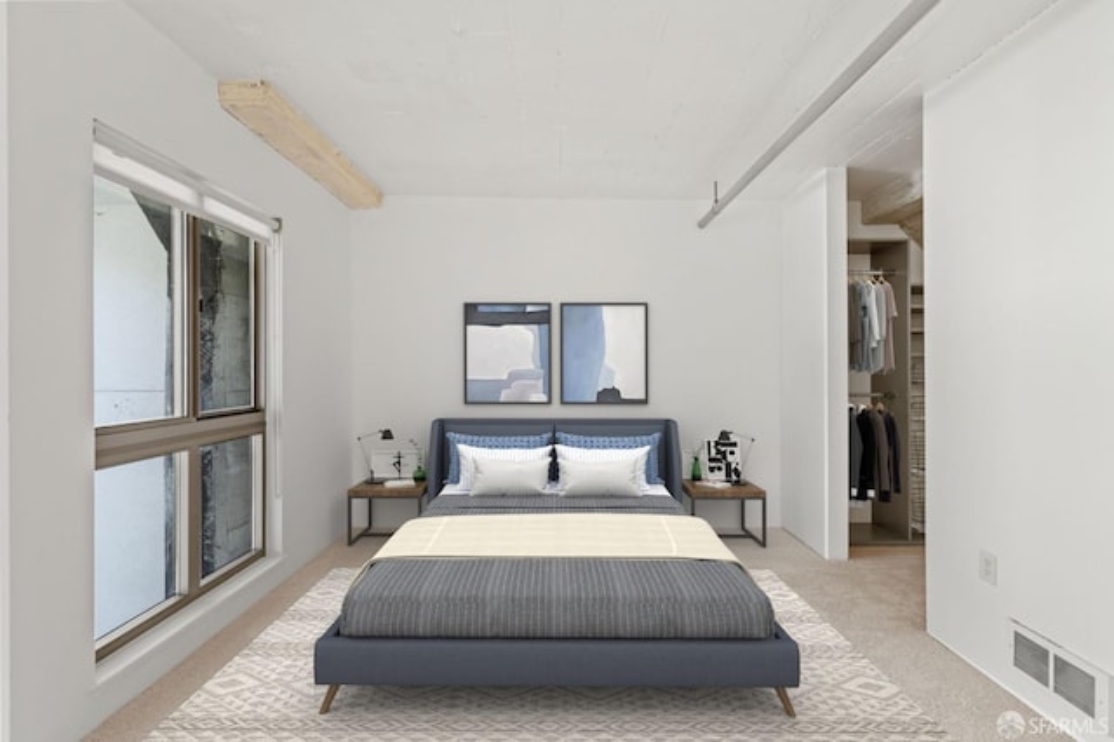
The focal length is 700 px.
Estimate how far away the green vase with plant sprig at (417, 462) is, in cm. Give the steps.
Edge pixels: (415, 441), (418, 481)
Physical span: about 32.6 cm
Span in pixels = sqrt((418 - 415)^2 + (481 - 441)^2) = 40 px
Depth = focal length * physical span / span in pixels = 700 * 32.6 / 40 = 570.5 cm
